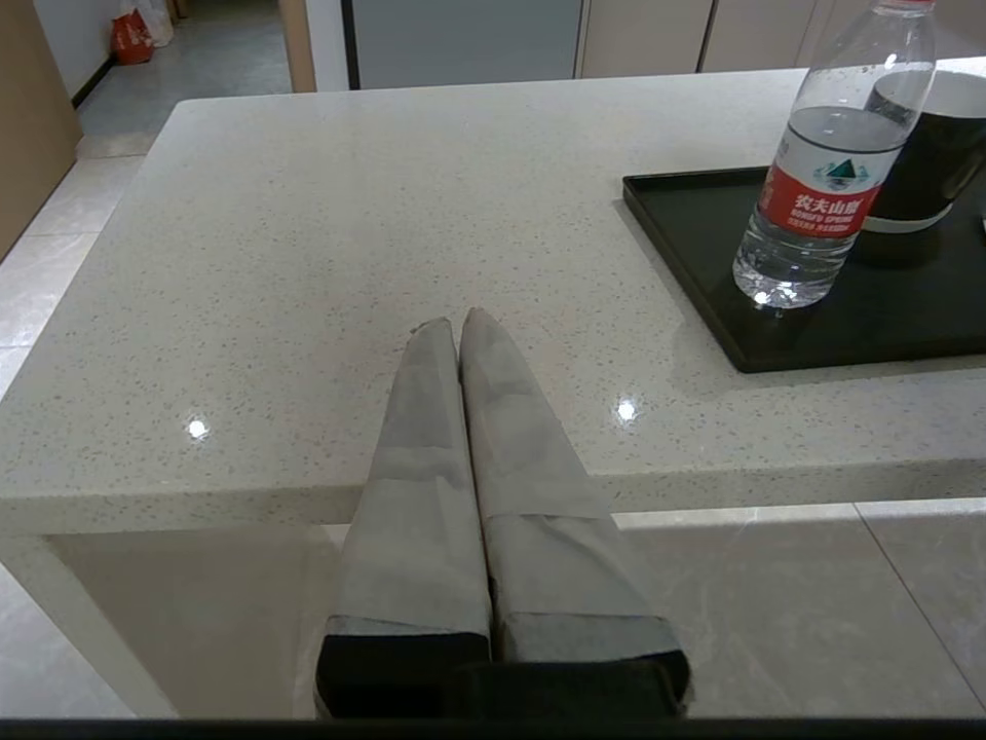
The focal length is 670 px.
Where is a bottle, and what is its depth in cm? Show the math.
Position in the image: (867, 83)
Edge pixels: (787, 123), (887, 173)
Size in the image = sqrt((887 - 787)**2 + (173 - 123)**2) = 112 px
True size ~ 6.3 cm
Depth = focal length * true size / size in the image = 670 * 6.3 / 112 = 37.7 cm
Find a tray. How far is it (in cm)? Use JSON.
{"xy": [925, 299], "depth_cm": 46.2}
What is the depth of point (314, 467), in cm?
36.1
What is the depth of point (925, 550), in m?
1.084
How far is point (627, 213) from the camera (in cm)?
56.2
